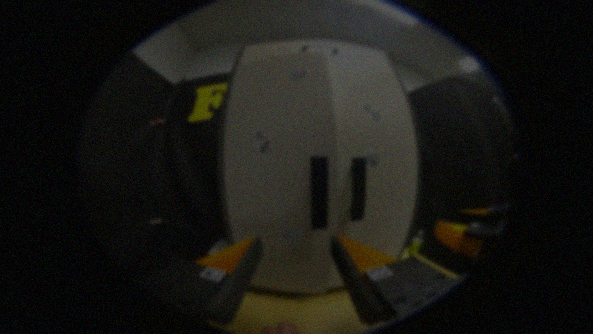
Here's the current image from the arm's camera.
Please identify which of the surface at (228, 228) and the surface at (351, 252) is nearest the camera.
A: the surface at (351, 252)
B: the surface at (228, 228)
A: the surface at (351, 252)

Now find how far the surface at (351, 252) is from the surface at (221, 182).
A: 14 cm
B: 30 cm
B: 30 cm

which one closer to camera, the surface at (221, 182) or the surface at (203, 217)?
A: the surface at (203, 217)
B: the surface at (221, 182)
B: the surface at (221, 182)

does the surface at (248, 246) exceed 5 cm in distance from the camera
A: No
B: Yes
B: Yes

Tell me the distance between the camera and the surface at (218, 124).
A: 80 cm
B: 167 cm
A: 80 cm

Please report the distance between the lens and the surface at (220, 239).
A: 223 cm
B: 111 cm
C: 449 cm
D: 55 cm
D: 55 cm

